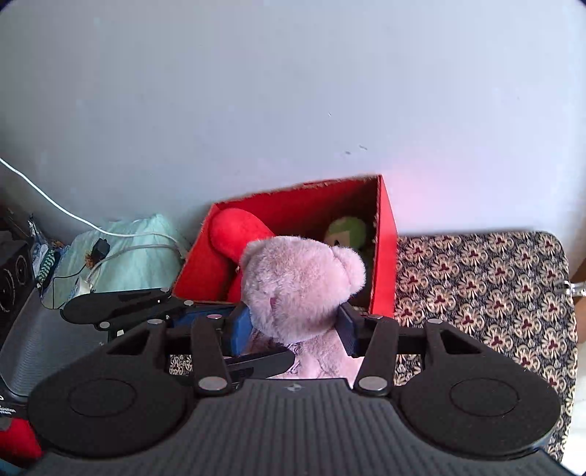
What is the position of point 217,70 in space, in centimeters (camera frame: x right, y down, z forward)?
(-9.6, -21.2, 29.1)

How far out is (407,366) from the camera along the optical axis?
0.30 m

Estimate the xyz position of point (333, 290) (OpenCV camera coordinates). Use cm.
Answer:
(1.9, 2.5, 12.7)

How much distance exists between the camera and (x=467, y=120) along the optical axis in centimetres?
25.3

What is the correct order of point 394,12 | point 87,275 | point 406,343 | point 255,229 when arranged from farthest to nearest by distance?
point 87,275 > point 255,229 > point 394,12 > point 406,343

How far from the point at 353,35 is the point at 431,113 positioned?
126 mm

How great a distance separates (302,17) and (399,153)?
0.21 meters

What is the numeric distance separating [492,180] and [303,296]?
1.118ft

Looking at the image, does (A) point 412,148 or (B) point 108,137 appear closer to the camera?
(A) point 412,148

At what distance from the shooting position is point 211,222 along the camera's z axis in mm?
480

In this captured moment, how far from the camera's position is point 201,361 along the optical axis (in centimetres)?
6.4

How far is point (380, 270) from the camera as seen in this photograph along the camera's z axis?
0.943 ft

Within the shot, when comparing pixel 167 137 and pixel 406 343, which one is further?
pixel 167 137

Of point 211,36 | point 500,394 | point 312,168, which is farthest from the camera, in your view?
point 312,168

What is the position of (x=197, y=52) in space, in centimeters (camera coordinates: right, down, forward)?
(-12.1, -23.3, 27.2)

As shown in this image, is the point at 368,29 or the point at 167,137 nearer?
the point at 368,29

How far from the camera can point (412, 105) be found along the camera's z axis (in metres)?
0.27

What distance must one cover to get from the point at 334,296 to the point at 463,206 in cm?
33.9

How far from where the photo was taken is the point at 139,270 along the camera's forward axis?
0.58m

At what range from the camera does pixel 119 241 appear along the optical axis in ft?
2.04

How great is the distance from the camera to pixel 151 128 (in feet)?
1.30

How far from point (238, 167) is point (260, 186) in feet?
0.17

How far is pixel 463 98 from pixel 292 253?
27.0 cm
